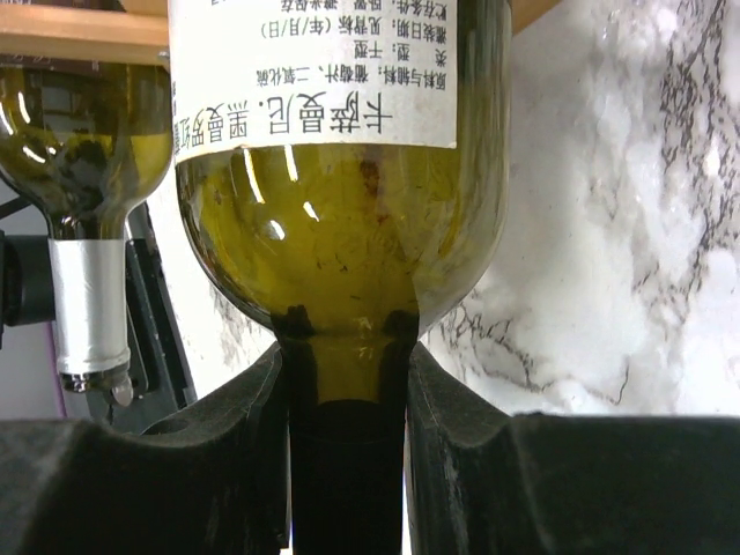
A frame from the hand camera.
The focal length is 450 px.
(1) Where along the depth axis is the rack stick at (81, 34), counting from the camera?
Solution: 5.4 inches
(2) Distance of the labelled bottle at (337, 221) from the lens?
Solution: 3.3 inches
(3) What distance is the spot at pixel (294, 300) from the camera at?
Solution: 3.7 inches
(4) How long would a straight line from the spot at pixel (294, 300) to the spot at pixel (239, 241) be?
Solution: 0.6 inches
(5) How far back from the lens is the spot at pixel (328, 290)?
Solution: 3.6 inches
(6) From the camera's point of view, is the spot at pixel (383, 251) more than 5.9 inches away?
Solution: no
